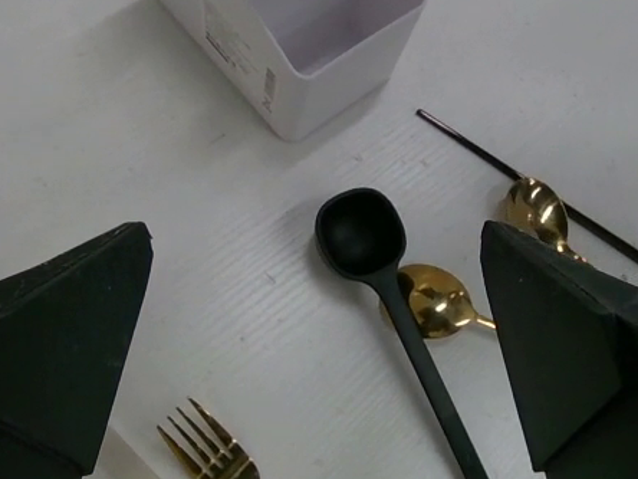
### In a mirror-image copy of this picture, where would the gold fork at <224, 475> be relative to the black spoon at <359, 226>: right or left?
Right.

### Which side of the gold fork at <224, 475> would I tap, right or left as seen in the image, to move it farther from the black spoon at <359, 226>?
Right.

